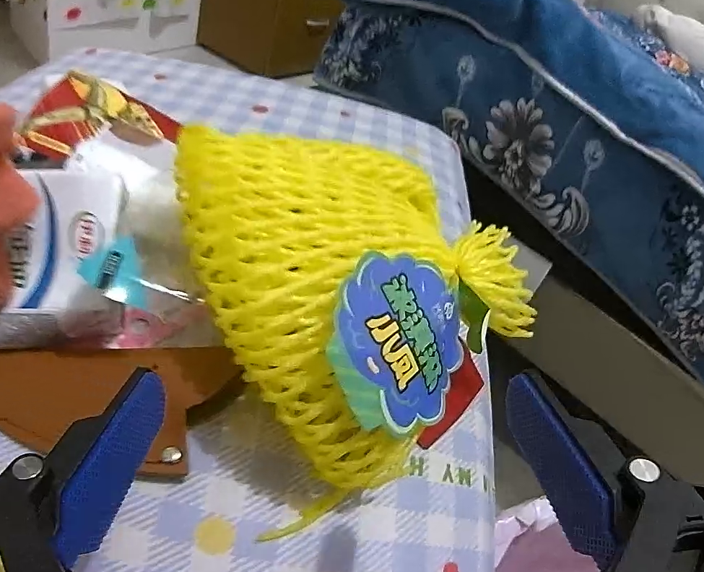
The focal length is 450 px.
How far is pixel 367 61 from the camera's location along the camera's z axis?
0.557m

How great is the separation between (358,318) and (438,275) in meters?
0.044

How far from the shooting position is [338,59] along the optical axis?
581 mm

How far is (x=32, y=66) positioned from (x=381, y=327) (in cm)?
173.9

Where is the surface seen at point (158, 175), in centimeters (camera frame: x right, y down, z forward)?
(-10.2, -5.8, 21.5)

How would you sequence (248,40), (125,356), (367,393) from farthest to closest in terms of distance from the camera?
1. (248,40)
2. (125,356)
3. (367,393)

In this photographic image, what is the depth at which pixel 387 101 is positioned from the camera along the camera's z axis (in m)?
0.572

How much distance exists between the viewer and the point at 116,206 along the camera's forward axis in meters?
0.164

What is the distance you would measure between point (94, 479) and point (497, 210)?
0.561 m

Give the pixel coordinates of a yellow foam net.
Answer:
(310, 261)

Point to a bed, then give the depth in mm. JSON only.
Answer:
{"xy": [656, 139], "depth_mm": 360}

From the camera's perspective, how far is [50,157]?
199 millimetres

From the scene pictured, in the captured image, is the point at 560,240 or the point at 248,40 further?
the point at 248,40

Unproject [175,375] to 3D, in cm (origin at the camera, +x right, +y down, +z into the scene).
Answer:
(-6.8, 3.6, 16.1)

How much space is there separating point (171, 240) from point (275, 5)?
1.345 m

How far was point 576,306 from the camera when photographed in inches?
21.43

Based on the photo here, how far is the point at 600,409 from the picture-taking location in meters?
0.591

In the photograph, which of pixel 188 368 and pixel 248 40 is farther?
pixel 248 40

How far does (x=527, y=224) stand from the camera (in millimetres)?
539
